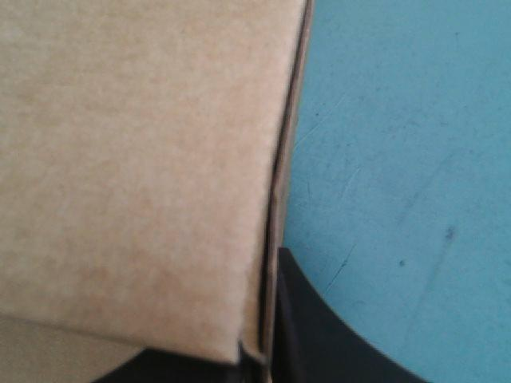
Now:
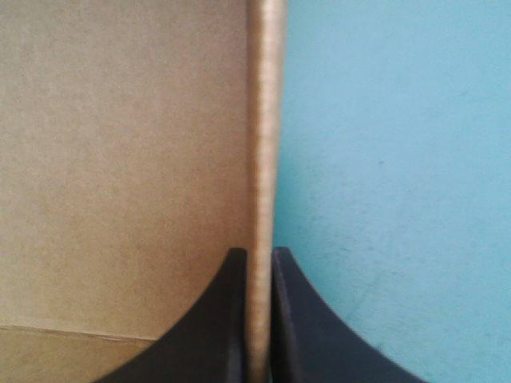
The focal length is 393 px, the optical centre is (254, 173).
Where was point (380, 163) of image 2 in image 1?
[459, 33]
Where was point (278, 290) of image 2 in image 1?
on the gripper
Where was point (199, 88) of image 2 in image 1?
out of view
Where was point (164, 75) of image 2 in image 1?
out of view
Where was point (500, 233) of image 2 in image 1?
out of view
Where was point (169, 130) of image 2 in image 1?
out of view
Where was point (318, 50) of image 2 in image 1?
out of view
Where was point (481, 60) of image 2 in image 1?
out of view
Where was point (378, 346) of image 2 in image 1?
[443, 230]
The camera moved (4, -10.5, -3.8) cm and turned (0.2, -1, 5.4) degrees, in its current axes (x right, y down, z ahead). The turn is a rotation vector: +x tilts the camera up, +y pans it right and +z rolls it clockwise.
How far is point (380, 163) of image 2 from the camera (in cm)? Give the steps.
Same point in image 1: (459, 33)
Lens distortion: small
Without the rotation = (459, 33) rotated by (-0.2, 1, -5.4) degrees = (453, 14)
Disparity in y = 14 - 163 = -149 px
Pixels from centre = 14 - 173 = -159 px
Depth = (focal length * move down - pixels from centre * move ahead) / disparity = (393 * (-10.5) - (-159) * (-3.8)) / (-149) = (-4126.5 - 604.2) / (-149) = -4730.7 / (-149) = 31.7 cm
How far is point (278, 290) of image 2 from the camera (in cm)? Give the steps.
Same point in image 1: it moves with the camera, so can't triangulate
Depth by eye: about 9.3 cm
